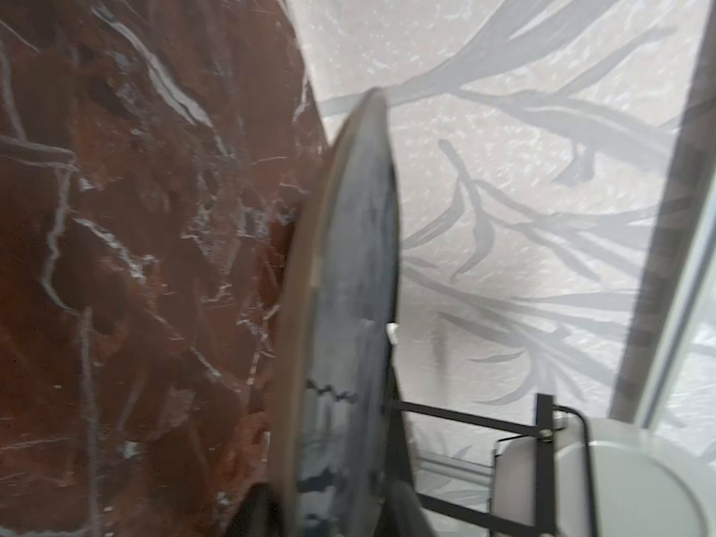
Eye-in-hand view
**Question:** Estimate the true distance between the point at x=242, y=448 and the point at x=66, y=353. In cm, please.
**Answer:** ~18.4 centimetres

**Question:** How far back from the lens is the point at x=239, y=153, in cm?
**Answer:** Depth: 33.4 centimetres.

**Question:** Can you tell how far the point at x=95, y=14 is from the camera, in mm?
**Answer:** The camera is 222 millimetres from the point at x=95, y=14.

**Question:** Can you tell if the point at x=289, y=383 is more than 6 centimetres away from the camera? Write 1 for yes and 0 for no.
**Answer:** 1

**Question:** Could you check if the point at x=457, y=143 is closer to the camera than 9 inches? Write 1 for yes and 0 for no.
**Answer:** 0

